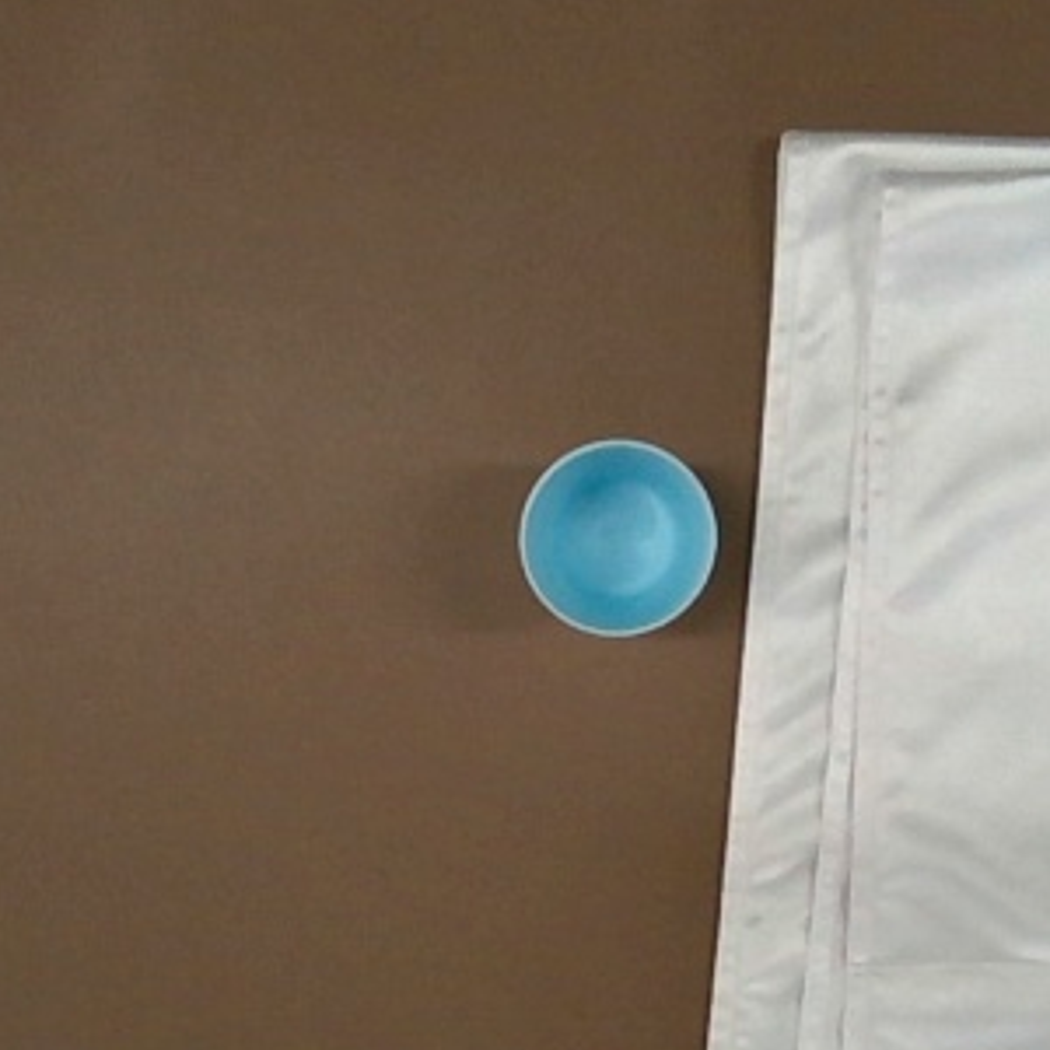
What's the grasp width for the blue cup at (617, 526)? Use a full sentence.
The blue cup at (617, 526) is roughly 8.3 cm across.
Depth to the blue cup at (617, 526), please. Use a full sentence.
The estimated depth of the blue cup at (617, 526) from the camera is 59.1 cm.
